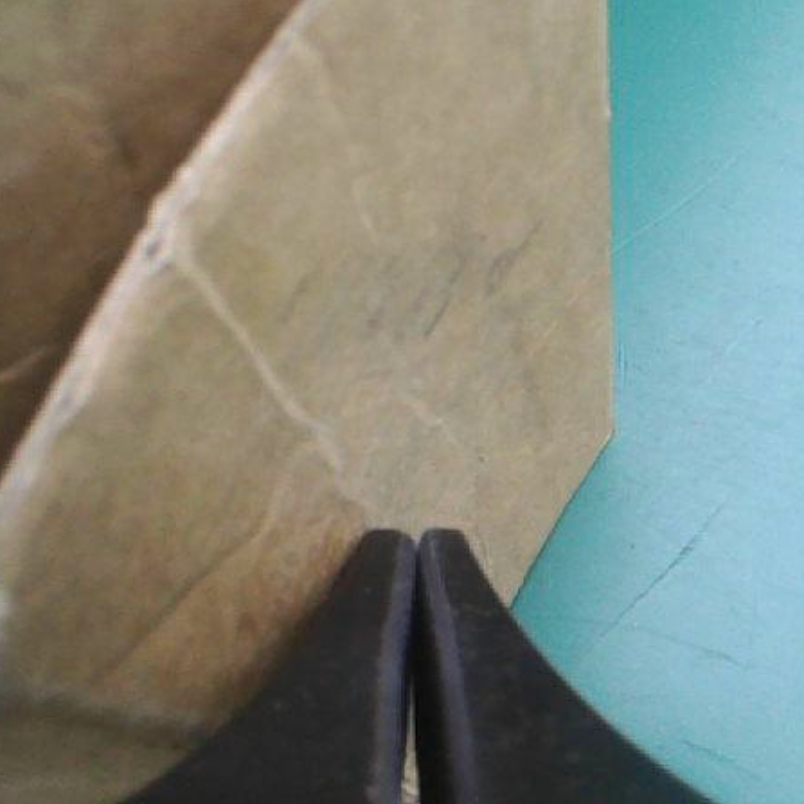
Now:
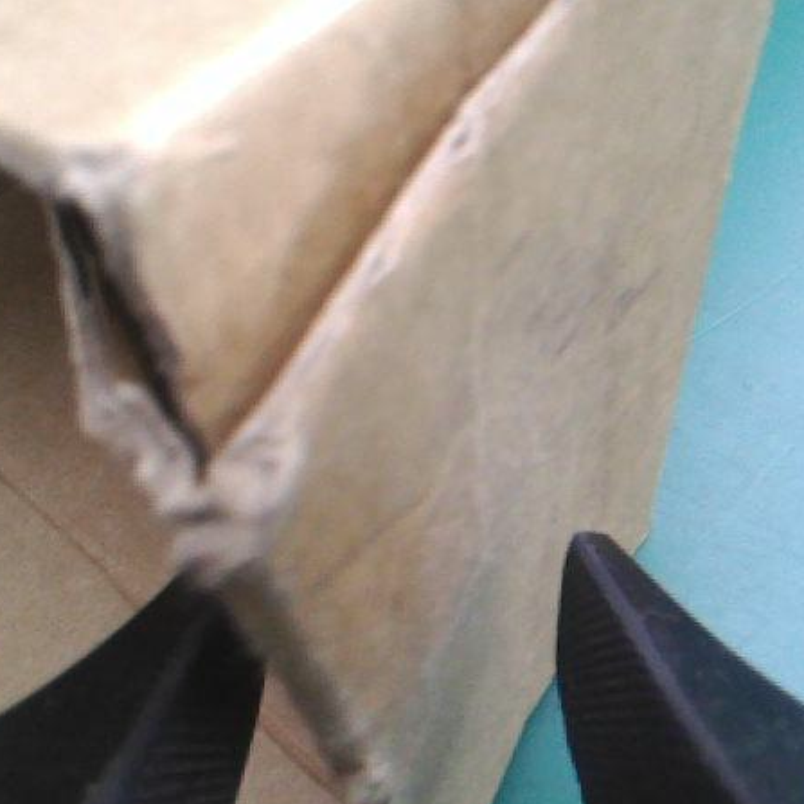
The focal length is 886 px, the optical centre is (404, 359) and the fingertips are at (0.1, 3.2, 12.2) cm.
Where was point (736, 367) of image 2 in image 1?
[698, 247]
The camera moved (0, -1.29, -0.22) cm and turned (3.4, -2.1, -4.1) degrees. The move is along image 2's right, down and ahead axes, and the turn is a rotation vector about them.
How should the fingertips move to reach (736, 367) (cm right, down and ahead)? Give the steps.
Same point in image 1: (698, 247)
Lens distortion: small
Corrected for the turn = (698, 247) rotated by (-3.4, 2.1, 4.1) degrees = (738, 322)
Disparity in y = 322 - 367 = -45 px
Pixels from centre = 322 - 359 = -37 px
Depth = (focal length · move down - pixels from centre · move ahead) / disparity = (886 · (-1.29) - (-37) · (-0.22)) / (-45) = (-1142.94 - 8.14) / (-45) = -1151.08 / (-45) = 25.6 cm
Right of the camera = (x - centre x) · depth / focal length = (736 - 404) · 25.6 / 886 = 9.6 cm
Down from the camera = (y - centre y) · depth / focal length = (367 - 359) · 25.6 / 886 = 0.2 cm
Offset = (right, down, depth) - fingertips = (9.6, 0.2, 25.6) - (0.1, 3.2, 12.2) = (9.5, -3.0, 13.4) cm
Between the fingers? no
